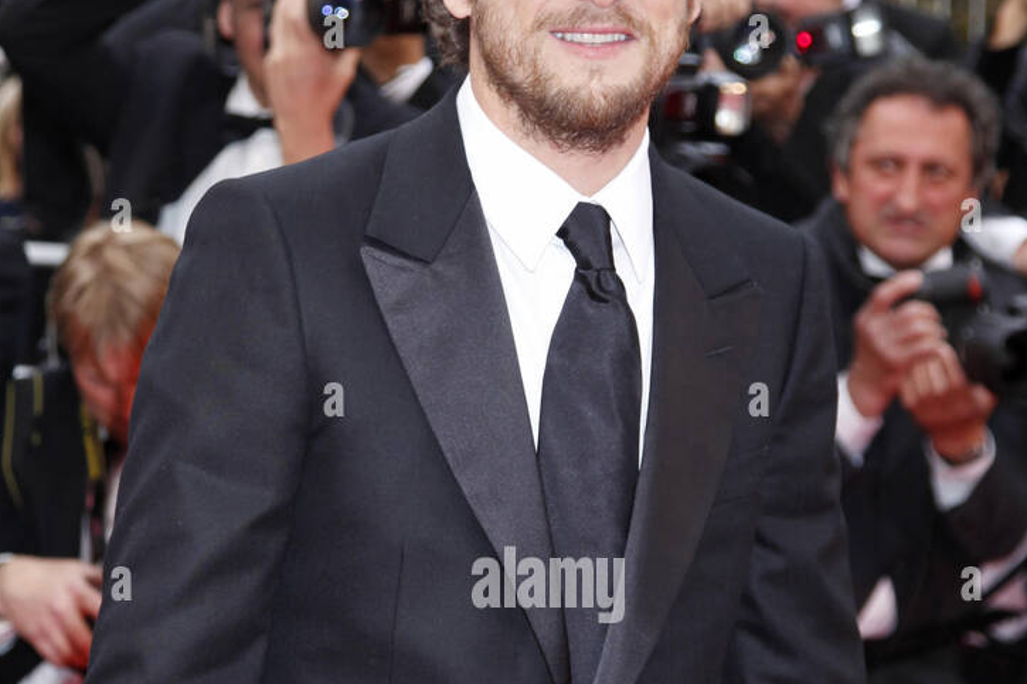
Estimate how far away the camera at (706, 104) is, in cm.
372.3
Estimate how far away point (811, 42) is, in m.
4.246
